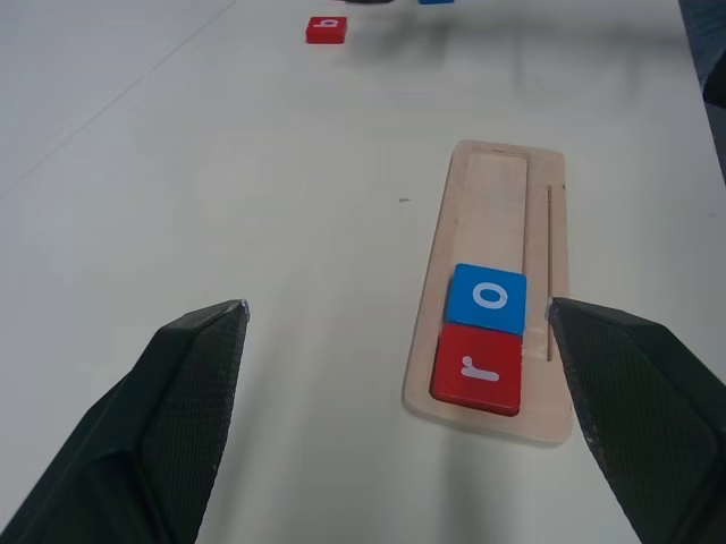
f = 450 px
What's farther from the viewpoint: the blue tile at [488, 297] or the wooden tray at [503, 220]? The wooden tray.
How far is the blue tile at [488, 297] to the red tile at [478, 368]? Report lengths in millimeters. 33 millimeters.
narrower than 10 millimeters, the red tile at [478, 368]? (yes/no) No.
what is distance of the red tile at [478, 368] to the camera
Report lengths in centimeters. 16.5 centimeters.
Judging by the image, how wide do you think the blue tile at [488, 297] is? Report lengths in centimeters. 3.1 centimeters.
